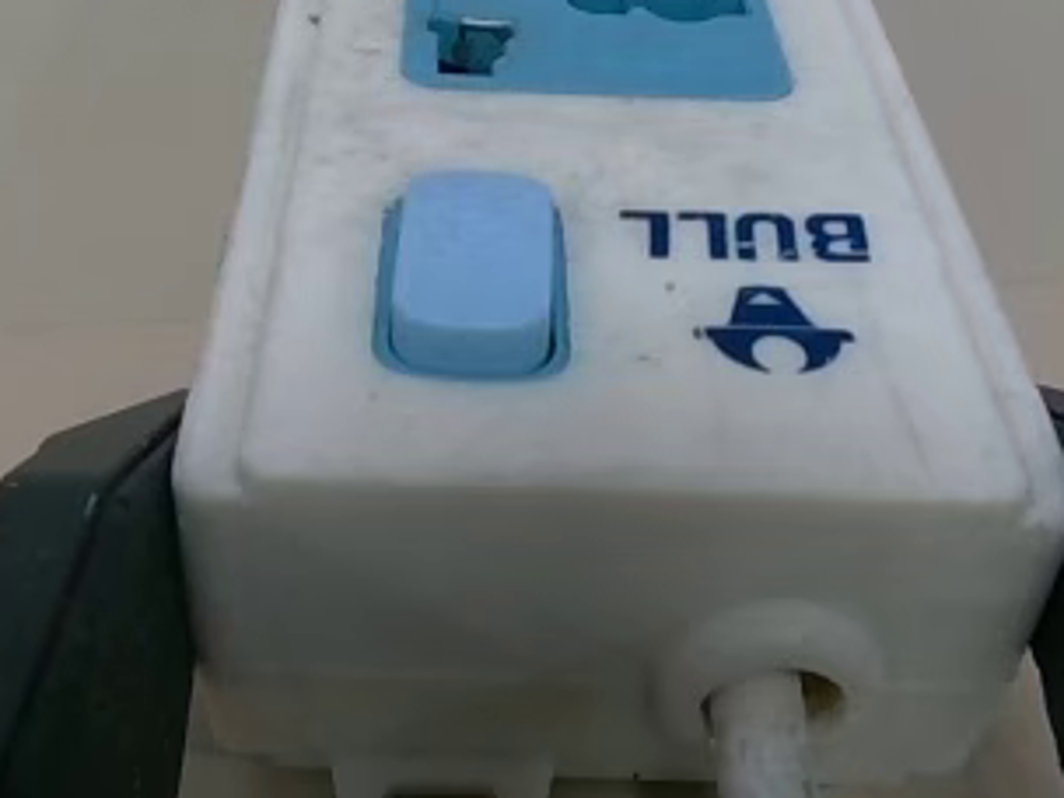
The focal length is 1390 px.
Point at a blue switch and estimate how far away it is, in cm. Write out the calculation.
Position in the image: (474, 267)
Opposite edges: (379, 276), (561, 276)
Apparent size = 561 - 379 = 182 px
Physical size ~ 1.2 cm
Depth = focal length * physical size / apparent size = 1390 * 1.2 / 182 = 9.2 cm
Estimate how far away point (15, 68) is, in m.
0.17
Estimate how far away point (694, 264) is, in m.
0.10
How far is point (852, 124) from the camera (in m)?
0.11
